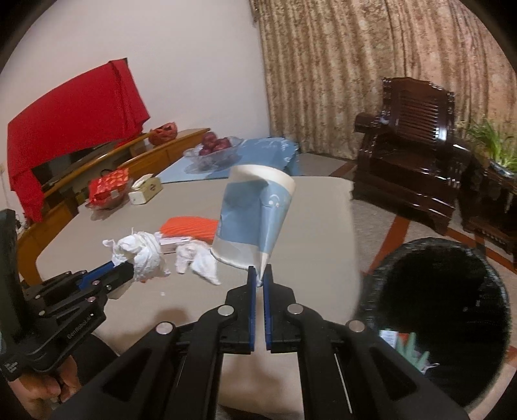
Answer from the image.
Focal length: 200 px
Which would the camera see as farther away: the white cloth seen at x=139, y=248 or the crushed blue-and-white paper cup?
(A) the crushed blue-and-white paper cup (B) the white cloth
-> B
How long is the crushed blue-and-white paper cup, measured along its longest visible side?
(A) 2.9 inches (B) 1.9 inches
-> A
